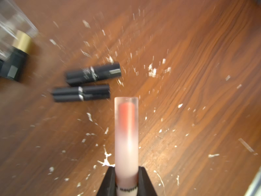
Query: What distance separates the point at (246, 95) from the camera?
Result: approximately 8.0 in
Query: How far off is the point at (97, 183) from whoever took this picture?
Result: approximately 5.7 in
Query: What's the 3D distance the point at (222, 89) to the point at (140, 187)?
Result: approximately 8.3 in
Query: Where along the depth axis is the point at (140, 187), counting from the camera?
Result: approximately 2.6 in
Query: So how far is the point at (246, 95) from the point at (141, 65)?
Result: approximately 7.5 in
